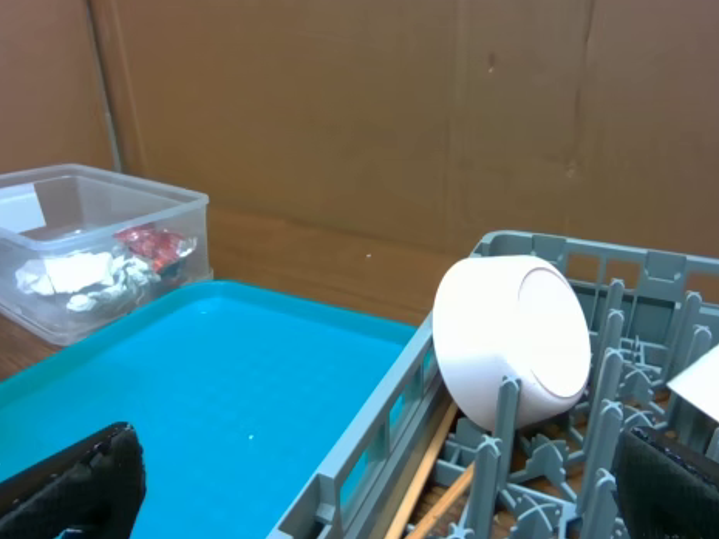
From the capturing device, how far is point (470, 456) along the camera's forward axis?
12.70 inches

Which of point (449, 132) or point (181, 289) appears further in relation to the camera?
point (449, 132)

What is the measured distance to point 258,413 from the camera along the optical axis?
38.5 cm

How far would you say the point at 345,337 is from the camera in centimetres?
48.6

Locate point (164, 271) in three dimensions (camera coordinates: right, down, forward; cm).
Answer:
(-20.6, 0.2, 54.0)

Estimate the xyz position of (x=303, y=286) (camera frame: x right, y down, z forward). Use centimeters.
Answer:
(-6.5, 2.0, 59.5)

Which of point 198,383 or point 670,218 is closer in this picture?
point 198,383

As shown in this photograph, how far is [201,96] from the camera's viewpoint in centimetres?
83.2

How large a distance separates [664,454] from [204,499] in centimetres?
29.7

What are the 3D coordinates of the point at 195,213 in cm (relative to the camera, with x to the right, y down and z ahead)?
(-17.5, -6.0, 54.5)

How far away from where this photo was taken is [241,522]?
0.296 meters

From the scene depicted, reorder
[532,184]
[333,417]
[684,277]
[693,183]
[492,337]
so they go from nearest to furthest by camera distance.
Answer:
1. [492,337]
2. [333,417]
3. [684,277]
4. [693,183]
5. [532,184]

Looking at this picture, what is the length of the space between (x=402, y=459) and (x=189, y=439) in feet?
0.553

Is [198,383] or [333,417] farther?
[198,383]

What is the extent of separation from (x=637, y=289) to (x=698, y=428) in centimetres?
17.8

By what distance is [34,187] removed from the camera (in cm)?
69.5

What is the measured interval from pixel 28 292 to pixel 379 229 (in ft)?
1.416

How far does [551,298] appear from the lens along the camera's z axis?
0.311 metres

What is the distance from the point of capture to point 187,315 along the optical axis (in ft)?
1.741

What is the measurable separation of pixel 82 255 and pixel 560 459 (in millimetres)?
434

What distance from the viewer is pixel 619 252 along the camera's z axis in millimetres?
424

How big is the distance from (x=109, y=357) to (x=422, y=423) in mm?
308

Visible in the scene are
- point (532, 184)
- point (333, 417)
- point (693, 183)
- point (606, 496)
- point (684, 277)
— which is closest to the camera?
point (606, 496)
